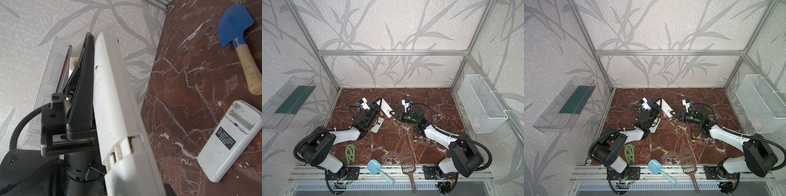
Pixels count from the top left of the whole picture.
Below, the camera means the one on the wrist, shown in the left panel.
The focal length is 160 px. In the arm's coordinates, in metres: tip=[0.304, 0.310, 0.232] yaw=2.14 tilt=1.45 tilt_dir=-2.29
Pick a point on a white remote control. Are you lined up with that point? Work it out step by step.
White remote control: at (119, 116)
Where the gripper would land, going straight down: (127, 190)
Offset right in the picture ≈ 0.027 m (measured in the arm's xy plane; from this camera angle, the point appears left of the landing spot)
Offset up in the picture ≈ 0.027 m
Picture right, in the arm's axes = (cos(yaw), sin(yaw)) = (cos(2.14), sin(2.14)) = (-0.539, 0.842)
Picture up, in the arm's axes = (-sin(yaw), cos(yaw)) = (-0.842, -0.539)
Move = offset right × picture right + offset up × picture up = 0.027 × (-0.539, 0.842) + 0.027 × (-0.842, -0.539) = (-0.037, 0.008) m
New position = tip + move = (0.304, 0.310) + (-0.037, 0.008) = (0.267, 0.318) m
Distance to move = √((-0.037)² + 0.008²) = 0.038 m
Lined up (within 0.02 m)? 0.038 ≥ 0.02, so no
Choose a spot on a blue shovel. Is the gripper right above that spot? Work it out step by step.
Blue shovel: at (235, 25)
Where the gripper would land, going straight down: (127, 190)
Offset right in the picture ≈ 0.065 m
Offset up in the picture ≈ 0.285 m
Picture right, in the arm's axes = (cos(yaw), sin(yaw)) = (cos(2.14), sin(2.14)) = (-0.539, 0.842)
Picture up, in the arm's axes = (-sin(yaw), cos(yaw)) = (-0.842, -0.539)
Move = offset right × picture right + offset up × picture up = 0.065 × (-0.539, 0.842) + 0.285 × (-0.842, -0.539) = (-0.275, -0.099) m
New position = tip + move = (0.304, 0.310) + (-0.275, -0.099) = (0.029, 0.211) m
Distance to move = √((-0.275)² + (-0.099)²) = 0.292 m
Lined up (within 0.02 m)? 0.292 ≥ 0.02, so no
